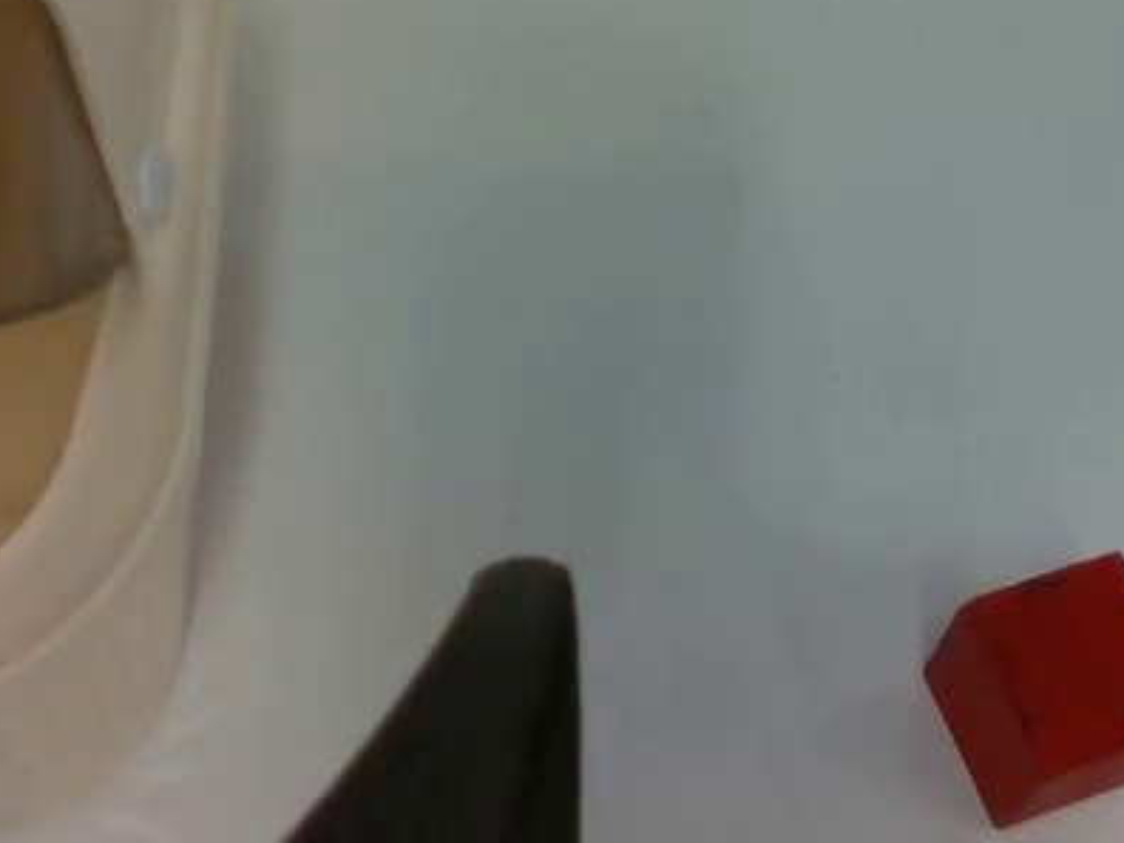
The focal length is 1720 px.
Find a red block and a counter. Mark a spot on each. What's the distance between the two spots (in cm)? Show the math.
Red block: at (1062, 688), depth ≈ 45.3 cm
Counter: at (1028, 279), depth ≈ 59.5 cm
Gap across the image ≈ 10.3 cm
Depth gap = 59.5 - 45.3 = 14.2 cm
Total distance = √(gap across the image² + depth gap²) = √(10.3² + 14.2²) = 17.5 cm
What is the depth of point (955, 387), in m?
0.567
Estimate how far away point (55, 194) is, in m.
0.359
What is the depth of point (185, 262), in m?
0.398
